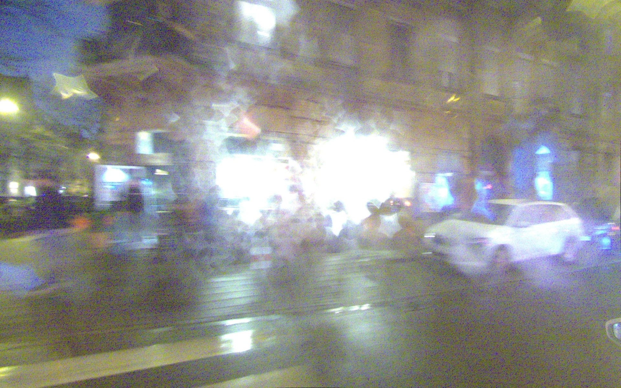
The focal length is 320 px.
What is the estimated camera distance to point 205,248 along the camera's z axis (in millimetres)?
6823

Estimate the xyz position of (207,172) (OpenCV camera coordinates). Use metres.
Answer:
(-2.77, -0.60, 8.36)

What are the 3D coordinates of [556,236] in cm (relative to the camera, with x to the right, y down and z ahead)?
(568, 91, 743)

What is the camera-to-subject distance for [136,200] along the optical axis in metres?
7.83

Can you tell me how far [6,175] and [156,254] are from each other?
184 feet

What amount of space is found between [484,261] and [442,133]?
23.0 feet

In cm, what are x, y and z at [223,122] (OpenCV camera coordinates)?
(-240, -193, 859)

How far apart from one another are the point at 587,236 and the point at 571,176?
9.69 metres

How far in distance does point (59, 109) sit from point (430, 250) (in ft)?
127

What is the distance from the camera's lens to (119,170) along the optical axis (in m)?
8.76

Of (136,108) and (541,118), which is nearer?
(136,108)

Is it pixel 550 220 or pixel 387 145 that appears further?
pixel 387 145

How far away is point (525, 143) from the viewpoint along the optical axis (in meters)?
14.4

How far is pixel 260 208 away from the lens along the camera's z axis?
908 cm

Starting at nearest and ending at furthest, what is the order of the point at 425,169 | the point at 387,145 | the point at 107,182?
the point at 107,182 < the point at 387,145 < the point at 425,169

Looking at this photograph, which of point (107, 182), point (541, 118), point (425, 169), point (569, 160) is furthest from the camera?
point (569, 160)

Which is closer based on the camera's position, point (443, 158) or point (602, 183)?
point (443, 158)

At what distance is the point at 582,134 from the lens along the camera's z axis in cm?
1649

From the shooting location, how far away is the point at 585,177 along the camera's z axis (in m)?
16.6

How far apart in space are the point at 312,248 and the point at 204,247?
360 centimetres

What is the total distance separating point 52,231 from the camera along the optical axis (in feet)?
15.6

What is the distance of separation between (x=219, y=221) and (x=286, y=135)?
3515 millimetres

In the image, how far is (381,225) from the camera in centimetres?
1084
